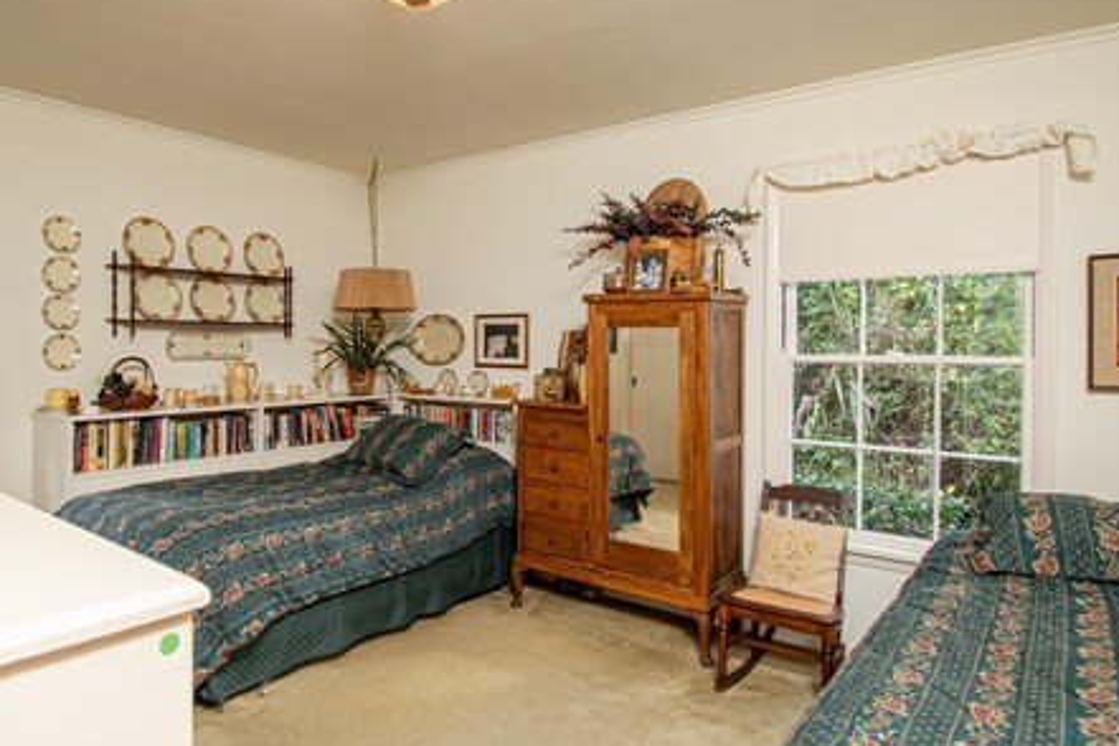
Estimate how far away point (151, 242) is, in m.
4.168
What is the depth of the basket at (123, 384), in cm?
391.6
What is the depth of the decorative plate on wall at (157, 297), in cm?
423.4
